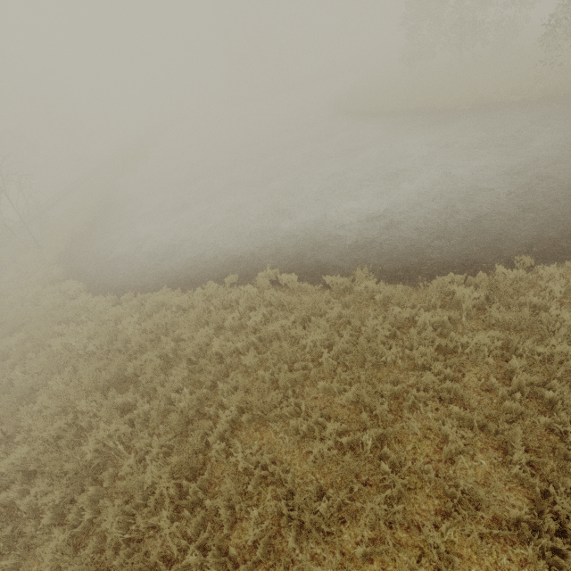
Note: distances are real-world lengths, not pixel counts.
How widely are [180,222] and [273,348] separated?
432 inches

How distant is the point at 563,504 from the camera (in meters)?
3.16

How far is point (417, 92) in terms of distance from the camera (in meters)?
21.3

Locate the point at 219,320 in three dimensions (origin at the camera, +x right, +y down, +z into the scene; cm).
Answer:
(-176, 95, 766)

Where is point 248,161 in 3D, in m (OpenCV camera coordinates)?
(-2.68, -8.95, 20.69)

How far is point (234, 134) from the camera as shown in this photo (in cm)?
3203

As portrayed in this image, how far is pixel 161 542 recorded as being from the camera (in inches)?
170

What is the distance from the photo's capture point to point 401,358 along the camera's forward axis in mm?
5586

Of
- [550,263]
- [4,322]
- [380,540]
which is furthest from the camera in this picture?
[4,322]

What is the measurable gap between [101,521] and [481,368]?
22.4ft

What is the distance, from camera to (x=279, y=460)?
4754mm

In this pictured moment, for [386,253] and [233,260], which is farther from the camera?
[233,260]

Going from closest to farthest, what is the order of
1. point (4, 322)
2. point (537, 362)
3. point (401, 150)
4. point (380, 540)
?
point (380, 540)
point (537, 362)
point (4, 322)
point (401, 150)

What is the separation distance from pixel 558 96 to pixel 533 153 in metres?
7.00

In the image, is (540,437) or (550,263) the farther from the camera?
(550,263)

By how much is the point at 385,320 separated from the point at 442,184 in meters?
7.51

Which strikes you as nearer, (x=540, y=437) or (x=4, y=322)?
(x=540, y=437)

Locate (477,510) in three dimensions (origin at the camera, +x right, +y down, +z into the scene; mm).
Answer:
(2477, 2902, 3678)

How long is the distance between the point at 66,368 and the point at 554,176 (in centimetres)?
1539

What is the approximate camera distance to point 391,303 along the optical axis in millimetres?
6719
